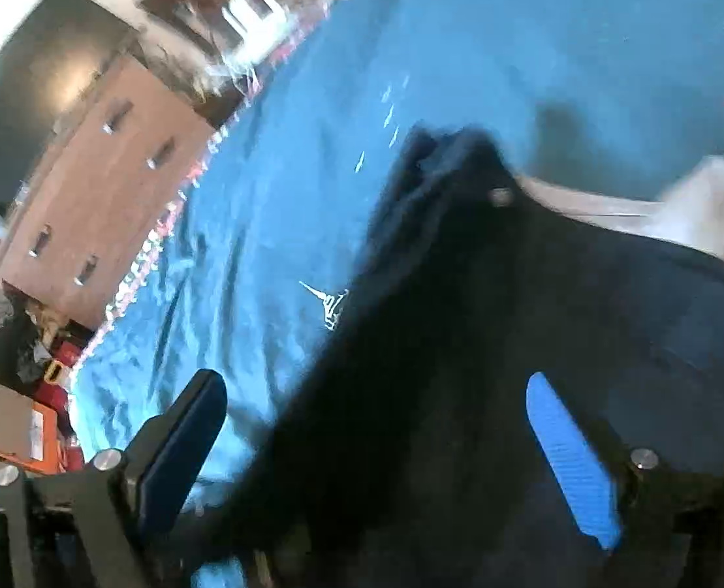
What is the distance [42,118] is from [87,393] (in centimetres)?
107.7

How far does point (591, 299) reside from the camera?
199 mm

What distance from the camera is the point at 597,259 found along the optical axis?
213mm

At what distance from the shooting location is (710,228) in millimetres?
180

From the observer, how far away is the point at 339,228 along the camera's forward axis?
389 mm

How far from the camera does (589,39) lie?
0.301m

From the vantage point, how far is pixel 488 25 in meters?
0.387

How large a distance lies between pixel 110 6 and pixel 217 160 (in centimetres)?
117.9

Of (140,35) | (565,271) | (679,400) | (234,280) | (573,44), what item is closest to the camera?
(679,400)

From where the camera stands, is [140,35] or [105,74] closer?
[105,74]

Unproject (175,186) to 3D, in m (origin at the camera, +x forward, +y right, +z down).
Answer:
(1.159, -0.604, -0.339)

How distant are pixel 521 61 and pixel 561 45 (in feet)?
0.165

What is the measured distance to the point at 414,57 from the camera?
0.430 metres

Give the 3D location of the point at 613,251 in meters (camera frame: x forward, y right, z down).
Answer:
(0.213, 0.156, -0.024)

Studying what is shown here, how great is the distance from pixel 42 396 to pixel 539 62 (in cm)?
150.1

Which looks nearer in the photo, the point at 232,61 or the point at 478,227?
the point at 478,227

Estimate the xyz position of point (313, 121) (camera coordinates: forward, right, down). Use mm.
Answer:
(484, -64, -224)

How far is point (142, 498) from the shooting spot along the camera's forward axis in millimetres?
60

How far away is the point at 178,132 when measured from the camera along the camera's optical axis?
1.104m

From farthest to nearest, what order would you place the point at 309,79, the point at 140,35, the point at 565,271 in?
the point at 140,35
the point at 309,79
the point at 565,271

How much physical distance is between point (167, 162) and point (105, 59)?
0.513 meters

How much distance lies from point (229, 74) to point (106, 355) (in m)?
1.199

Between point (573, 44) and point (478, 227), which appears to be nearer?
point (478, 227)
